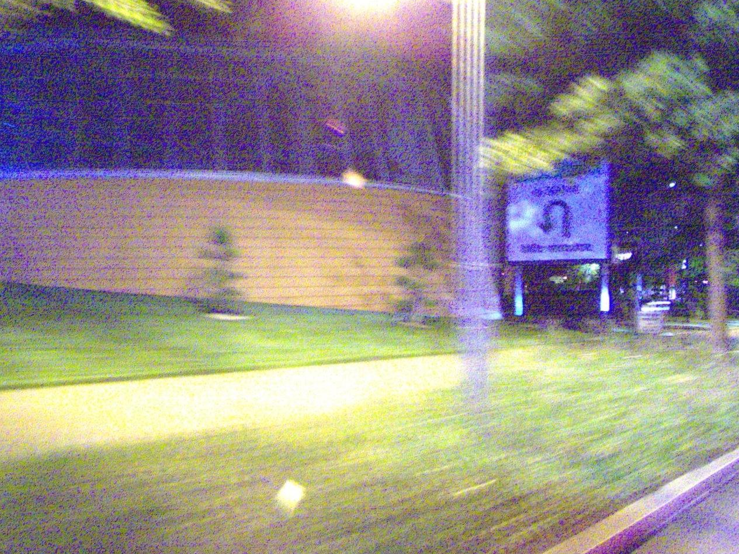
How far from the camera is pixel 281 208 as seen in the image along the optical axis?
18.4 meters

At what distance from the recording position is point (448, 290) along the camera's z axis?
2170 cm

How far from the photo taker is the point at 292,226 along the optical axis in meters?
18.4

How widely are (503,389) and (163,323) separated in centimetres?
771

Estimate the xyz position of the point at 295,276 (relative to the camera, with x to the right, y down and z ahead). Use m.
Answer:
(-2.32, -0.03, 18.04)

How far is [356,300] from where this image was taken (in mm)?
18882

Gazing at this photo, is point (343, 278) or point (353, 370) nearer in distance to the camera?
point (353, 370)

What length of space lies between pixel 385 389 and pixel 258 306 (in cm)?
862

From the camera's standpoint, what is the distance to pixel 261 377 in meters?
8.36

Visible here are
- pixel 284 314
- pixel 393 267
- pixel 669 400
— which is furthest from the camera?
pixel 393 267

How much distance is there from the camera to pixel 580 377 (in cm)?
702

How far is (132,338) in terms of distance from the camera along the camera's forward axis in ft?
33.1

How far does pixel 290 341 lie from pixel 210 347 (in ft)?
6.50

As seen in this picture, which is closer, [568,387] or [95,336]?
[568,387]

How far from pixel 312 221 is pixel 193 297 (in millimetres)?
4808

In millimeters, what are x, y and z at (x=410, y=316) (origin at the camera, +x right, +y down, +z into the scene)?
(1191, 1150, 17574)

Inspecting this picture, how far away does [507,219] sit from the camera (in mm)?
23911

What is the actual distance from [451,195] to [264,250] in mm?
8871

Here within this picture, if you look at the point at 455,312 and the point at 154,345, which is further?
the point at 455,312

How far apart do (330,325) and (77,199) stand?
884 centimetres

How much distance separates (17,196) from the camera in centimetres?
1635

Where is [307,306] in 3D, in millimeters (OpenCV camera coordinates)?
(-1845, 830, 17067)

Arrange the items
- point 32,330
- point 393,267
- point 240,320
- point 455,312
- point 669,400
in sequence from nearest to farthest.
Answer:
point 669,400, point 32,330, point 240,320, point 393,267, point 455,312
